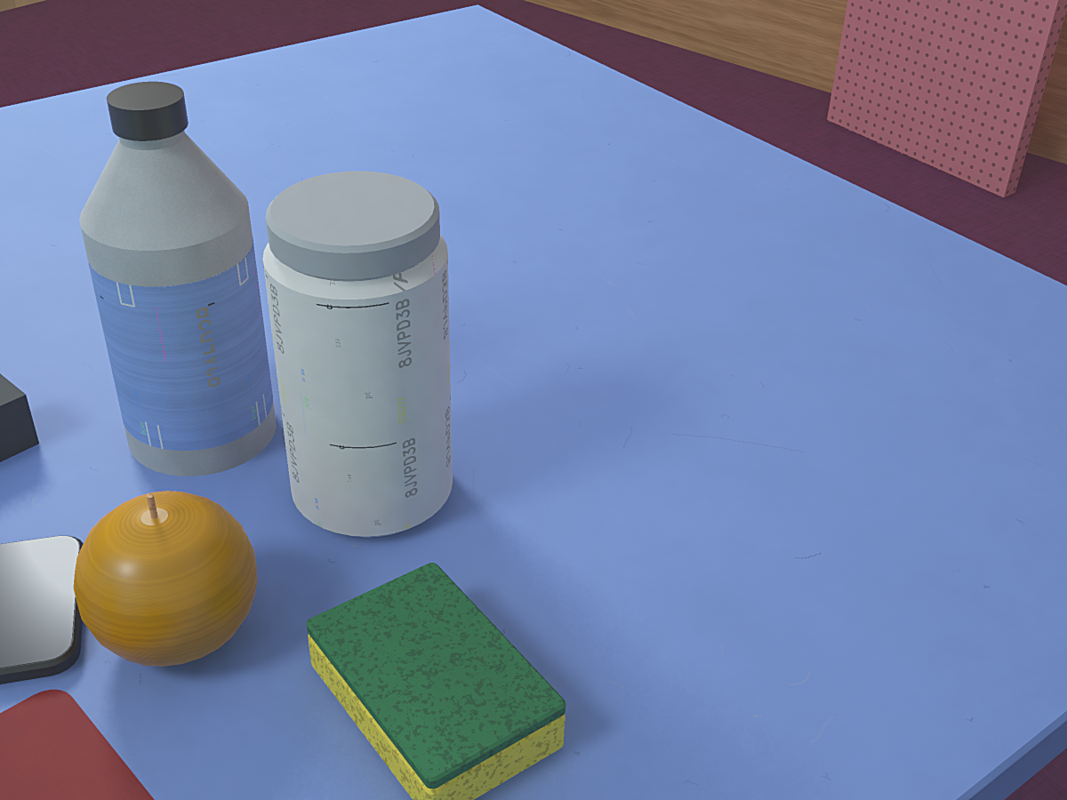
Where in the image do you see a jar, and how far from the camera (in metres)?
[362, 349], 0.465 metres

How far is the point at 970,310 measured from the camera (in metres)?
0.695

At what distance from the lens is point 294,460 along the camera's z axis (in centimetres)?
51.5

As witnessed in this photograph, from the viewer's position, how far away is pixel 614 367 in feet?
2.098

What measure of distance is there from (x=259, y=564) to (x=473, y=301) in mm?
231

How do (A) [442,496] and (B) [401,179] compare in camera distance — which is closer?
(B) [401,179]

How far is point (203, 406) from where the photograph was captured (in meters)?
0.539

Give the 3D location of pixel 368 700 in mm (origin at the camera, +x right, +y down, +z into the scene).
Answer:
(-58, 105, 425)

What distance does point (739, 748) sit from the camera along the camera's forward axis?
443 mm

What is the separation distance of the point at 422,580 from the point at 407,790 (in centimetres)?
8.3

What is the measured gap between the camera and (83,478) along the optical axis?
556 millimetres

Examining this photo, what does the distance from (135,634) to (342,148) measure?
1.611 ft

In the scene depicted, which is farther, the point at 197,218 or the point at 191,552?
the point at 197,218

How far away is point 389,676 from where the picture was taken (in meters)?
0.434

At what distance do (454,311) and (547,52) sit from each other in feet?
1.363

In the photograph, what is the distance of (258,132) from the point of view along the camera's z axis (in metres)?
0.869

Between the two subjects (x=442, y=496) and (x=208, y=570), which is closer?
(x=208, y=570)

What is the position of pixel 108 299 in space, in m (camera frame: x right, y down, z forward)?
(-0.179, -0.042, 0.512)
